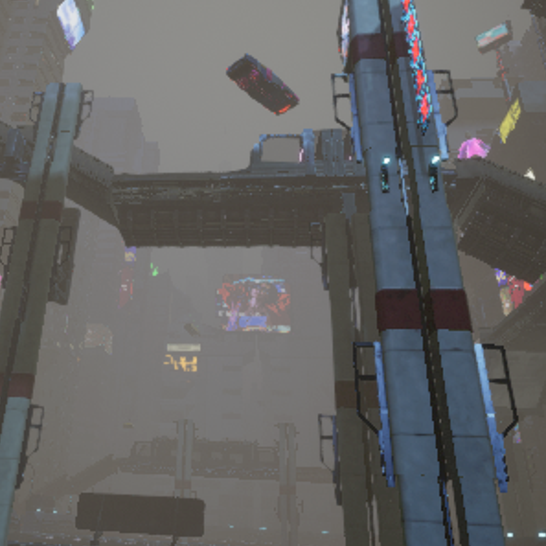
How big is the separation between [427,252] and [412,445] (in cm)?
502

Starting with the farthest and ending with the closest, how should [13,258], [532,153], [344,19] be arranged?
[532,153] > [13,258] > [344,19]

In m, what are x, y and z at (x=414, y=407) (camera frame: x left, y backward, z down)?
(-3.22, -15.05, 3.10)

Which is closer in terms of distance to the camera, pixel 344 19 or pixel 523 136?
pixel 344 19

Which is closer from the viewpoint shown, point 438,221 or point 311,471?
point 438,221

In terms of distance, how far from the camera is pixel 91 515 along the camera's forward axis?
117ft

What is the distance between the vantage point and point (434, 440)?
14.8m

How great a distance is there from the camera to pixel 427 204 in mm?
17251

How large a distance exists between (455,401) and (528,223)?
1913cm

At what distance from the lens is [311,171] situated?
102 feet

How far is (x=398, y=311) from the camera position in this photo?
1593cm

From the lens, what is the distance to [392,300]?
16.0m

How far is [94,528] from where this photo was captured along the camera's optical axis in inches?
1392

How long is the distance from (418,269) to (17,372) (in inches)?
724

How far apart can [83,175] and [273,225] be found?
10824 millimetres

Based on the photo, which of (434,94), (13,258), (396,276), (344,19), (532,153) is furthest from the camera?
(532,153)

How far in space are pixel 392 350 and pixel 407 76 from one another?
8.89 metres

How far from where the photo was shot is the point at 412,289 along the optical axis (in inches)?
637

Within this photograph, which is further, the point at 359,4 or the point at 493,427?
the point at 359,4

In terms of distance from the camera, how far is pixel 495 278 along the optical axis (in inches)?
3001

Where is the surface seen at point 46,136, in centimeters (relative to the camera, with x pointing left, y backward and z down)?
(1268, -3081, -767)

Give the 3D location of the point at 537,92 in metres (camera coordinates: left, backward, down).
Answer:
(-26.86, -65.05, -19.14)

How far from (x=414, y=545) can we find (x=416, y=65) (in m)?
12.9
